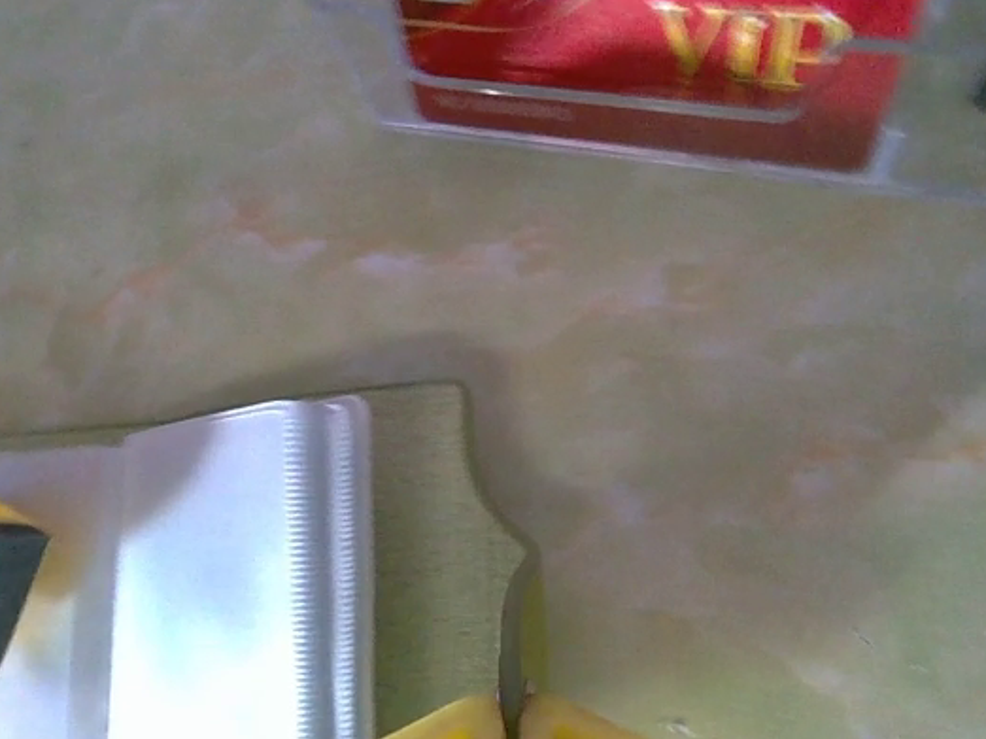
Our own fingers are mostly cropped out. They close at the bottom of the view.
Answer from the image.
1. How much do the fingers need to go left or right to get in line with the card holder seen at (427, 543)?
15 millimetres left
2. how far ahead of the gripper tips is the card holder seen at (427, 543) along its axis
approx. 53 millimetres
